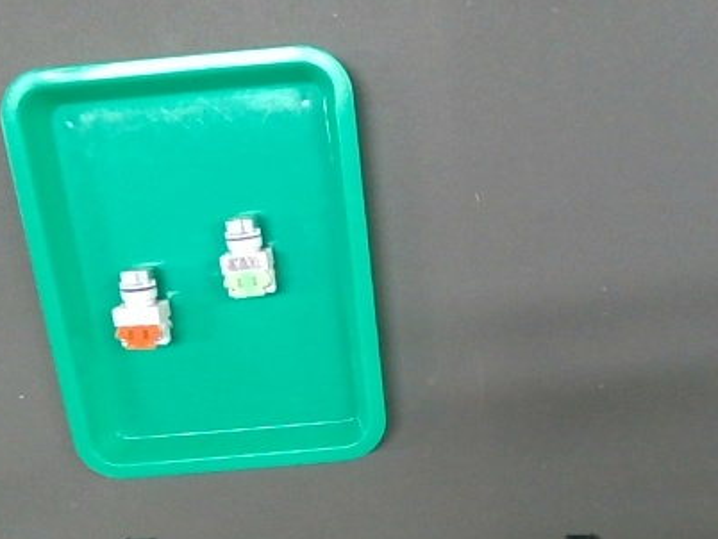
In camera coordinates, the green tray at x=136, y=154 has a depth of 54 centimeters.
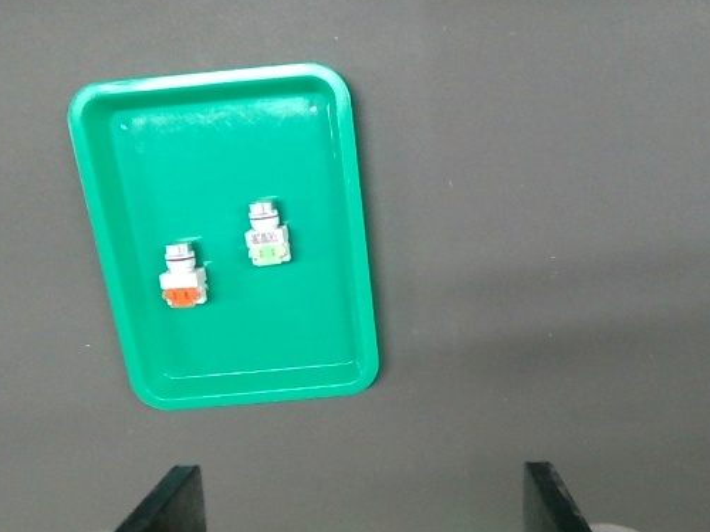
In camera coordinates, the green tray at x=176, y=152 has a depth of 54 centimeters.
